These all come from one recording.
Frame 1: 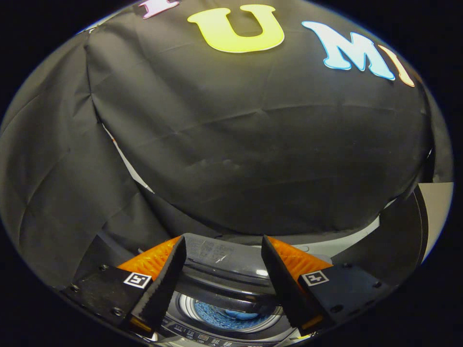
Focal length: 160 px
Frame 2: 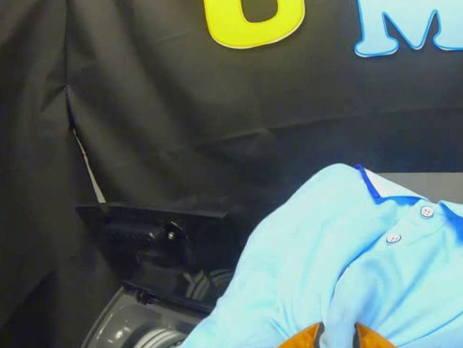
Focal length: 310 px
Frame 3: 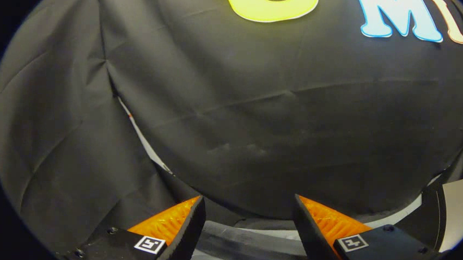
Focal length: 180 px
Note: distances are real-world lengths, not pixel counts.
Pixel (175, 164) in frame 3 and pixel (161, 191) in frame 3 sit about 16 cm from each other.
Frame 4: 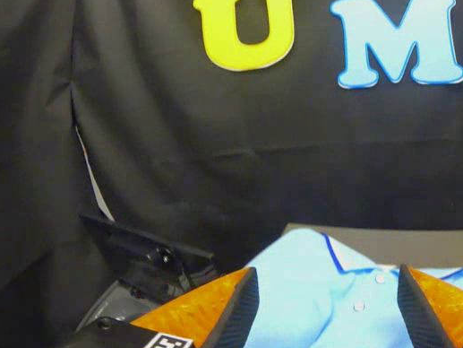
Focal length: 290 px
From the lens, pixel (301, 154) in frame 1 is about 60 cm away.
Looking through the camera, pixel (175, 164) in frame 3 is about 73 cm away.
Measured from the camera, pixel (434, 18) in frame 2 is 57 cm away.
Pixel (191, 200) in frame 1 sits 76 cm from the camera.
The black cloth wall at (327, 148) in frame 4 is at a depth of 81 cm.
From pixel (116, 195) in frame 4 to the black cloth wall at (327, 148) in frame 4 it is 74 cm.
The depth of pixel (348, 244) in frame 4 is 32 cm.
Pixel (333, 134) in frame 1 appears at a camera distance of 52 cm.
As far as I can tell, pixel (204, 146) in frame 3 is 70 cm from the camera.
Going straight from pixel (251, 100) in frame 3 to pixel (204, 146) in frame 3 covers 28 cm.
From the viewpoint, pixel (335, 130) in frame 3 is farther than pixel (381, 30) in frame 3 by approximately 25 cm.
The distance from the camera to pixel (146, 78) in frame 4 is 90 cm.
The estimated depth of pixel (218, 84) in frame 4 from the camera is 88 cm.
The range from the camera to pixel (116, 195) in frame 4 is 101 cm.
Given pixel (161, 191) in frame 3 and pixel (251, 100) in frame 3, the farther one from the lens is pixel (161, 191) in frame 3.
